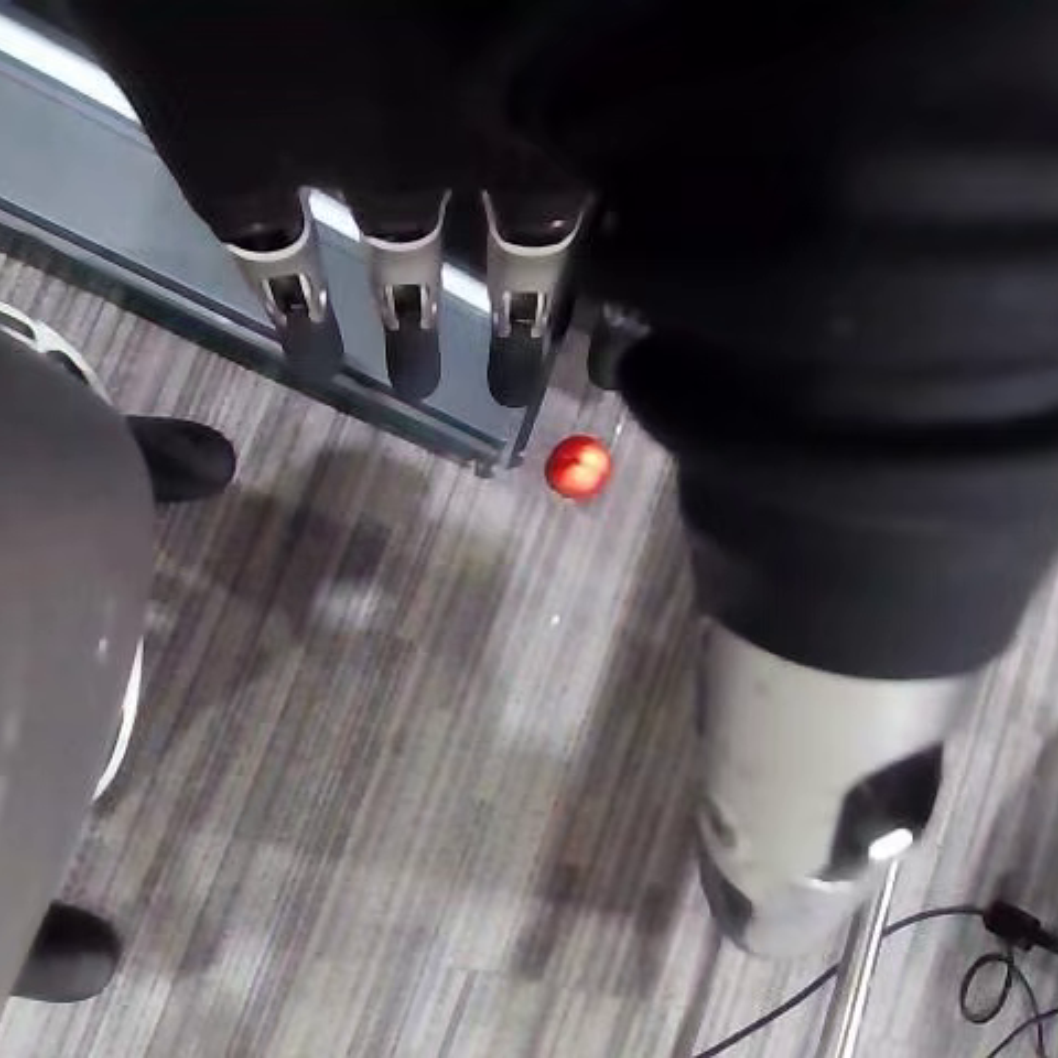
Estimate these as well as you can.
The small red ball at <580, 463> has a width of 55 mm.
